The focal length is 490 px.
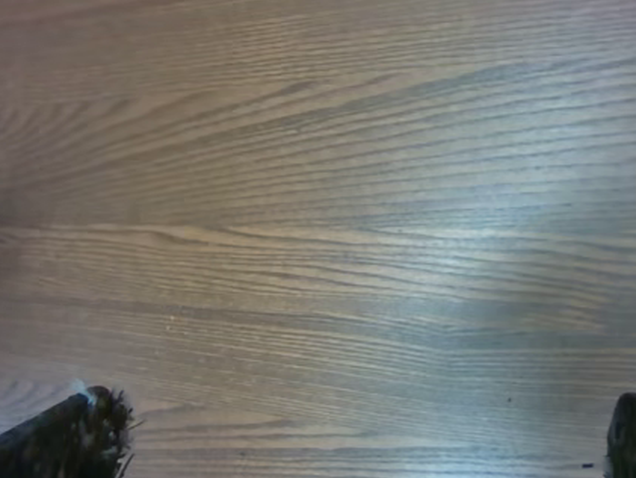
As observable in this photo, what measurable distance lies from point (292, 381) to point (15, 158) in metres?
0.376

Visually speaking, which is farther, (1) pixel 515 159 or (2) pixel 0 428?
(2) pixel 0 428

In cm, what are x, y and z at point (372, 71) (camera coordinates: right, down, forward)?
(4.4, -13.1, 38.1)

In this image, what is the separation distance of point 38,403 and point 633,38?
2.076 feet

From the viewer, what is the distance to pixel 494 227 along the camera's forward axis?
0.347 m

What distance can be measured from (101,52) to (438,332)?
0.408 metres

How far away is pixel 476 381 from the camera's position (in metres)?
0.356

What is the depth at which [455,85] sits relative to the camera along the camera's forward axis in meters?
0.355

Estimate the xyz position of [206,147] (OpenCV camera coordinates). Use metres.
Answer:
(-0.097, -0.081, 0.447)

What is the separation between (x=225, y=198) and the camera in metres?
0.441

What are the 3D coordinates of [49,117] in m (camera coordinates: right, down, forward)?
(-0.268, -0.122, 0.523)

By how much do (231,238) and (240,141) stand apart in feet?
0.276

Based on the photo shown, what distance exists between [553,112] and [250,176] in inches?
9.74

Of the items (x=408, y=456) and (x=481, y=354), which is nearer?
(x=481, y=354)

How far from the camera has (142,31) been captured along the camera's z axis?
0.472 m

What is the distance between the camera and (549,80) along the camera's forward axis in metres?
0.328

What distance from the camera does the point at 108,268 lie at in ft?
1.633

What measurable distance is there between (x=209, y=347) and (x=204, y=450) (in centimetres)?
9.6

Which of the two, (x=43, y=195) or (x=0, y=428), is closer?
(x=43, y=195)

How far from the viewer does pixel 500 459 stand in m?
0.351

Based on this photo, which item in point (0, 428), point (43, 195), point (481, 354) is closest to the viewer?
point (481, 354)

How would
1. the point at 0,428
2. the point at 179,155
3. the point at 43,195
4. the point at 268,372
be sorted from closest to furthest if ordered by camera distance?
the point at 268,372 < the point at 179,155 < the point at 43,195 < the point at 0,428

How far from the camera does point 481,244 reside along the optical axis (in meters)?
0.351
